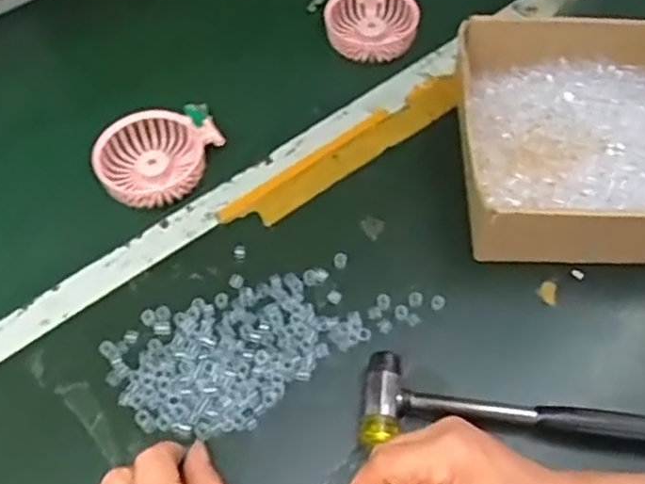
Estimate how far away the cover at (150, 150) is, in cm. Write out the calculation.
Edges: (93, 144), (224, 143)
Real size ≈ 11.4 cm
Size in the image = sqrt((224 - 93)^2 + (144 - 143)^2) = 131 px
Focal length ≈ 740 px
Distance = focal length * real size / size in the image = 740 * 11.4 / 131 = 64.4 cm
